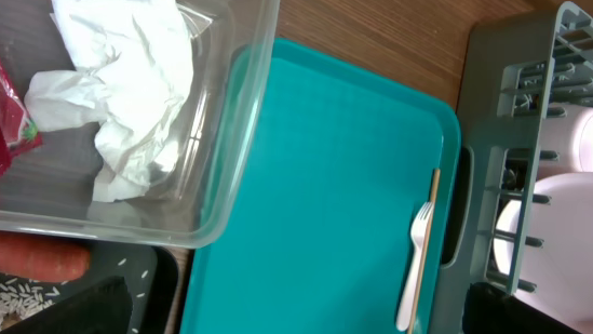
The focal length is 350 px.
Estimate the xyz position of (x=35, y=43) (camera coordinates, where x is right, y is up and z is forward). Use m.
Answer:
(-0.183, 0.086, 0.244)

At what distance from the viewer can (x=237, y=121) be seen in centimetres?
22.2

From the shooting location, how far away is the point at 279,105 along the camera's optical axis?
0.34m

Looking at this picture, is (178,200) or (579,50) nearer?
(178,200)

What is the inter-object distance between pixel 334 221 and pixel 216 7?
0.763ft

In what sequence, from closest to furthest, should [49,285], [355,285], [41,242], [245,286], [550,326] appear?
[550,326]
[41,242]
[49,285]
[245,286]
[355,285]

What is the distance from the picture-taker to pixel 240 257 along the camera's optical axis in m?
0.33

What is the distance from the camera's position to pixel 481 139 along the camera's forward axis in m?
0.42

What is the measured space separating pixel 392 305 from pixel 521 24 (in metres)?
0.36

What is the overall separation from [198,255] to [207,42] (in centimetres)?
18.1

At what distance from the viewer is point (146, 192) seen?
0.28m

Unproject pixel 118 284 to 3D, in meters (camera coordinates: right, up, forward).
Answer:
(-0.046, -0.030, 0.090)

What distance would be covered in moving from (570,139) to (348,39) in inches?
11.88

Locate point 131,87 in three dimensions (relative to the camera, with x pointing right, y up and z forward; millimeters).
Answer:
(-116, 56, 247)

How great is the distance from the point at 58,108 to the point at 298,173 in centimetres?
20.4

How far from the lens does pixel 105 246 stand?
270 millimetres

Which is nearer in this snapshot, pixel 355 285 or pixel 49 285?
pixel 49 285

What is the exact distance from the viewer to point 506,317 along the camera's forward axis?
0.251 feet

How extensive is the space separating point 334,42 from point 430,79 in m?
0.15

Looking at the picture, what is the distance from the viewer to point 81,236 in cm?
17.6

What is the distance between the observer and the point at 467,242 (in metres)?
0.41

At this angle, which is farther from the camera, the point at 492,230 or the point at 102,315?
the point at 492,230

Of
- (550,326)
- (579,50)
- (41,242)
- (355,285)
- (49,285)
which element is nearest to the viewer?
(550,326)
